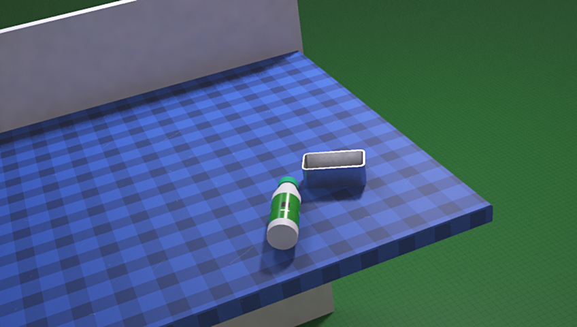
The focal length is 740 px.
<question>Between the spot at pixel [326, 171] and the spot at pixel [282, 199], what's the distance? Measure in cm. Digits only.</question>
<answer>10.8</answer>
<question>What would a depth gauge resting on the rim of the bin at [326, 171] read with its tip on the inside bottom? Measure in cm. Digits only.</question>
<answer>3.3</answer>
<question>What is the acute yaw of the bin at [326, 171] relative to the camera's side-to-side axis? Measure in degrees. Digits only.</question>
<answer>5</answer>
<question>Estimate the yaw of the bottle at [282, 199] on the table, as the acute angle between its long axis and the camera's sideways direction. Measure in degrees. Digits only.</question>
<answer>86</answer>
